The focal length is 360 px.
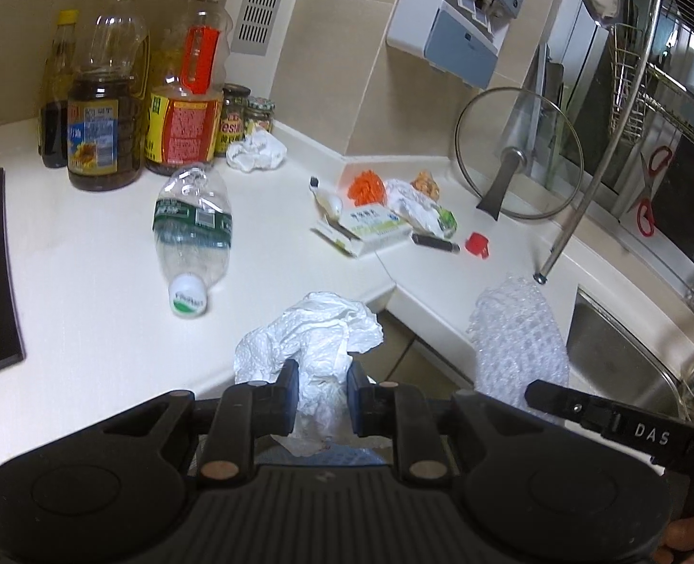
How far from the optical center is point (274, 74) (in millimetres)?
609

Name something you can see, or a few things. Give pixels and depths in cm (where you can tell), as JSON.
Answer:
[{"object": "sink", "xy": [621, 362], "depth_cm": 63.5}, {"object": "dark marker-like stick", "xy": [434, 242], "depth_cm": 54.0}, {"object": "small carton", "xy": [372, 228], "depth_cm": 46.5}, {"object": "glass pot lid", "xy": [518, 151]}, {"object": "white L-shaped desk", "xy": [95, 266], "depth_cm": 28.7}, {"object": "empty water bottle", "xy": [193, 237]}]

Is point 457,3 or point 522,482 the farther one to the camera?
point 457,3

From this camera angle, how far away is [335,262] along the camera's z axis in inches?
16.62

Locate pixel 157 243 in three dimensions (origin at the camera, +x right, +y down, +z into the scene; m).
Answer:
(-0.195, -0.041, 0.329)

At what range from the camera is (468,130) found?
2.800 ft

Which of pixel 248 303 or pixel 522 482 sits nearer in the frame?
pixel 522 482

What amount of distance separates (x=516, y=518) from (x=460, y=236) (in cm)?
61.6

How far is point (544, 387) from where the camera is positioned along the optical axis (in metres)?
0.186

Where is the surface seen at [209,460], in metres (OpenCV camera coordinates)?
(-0.027, 0.036, 0.062)

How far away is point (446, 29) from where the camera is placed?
418 mm

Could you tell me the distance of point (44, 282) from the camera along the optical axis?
0.807 feet

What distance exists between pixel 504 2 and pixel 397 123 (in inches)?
13.79

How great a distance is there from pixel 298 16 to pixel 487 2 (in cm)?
36.1

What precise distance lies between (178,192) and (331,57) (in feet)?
1.173

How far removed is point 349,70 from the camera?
19.95 inches

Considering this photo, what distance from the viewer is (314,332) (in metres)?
0.158

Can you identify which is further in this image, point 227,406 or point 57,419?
point 57,419
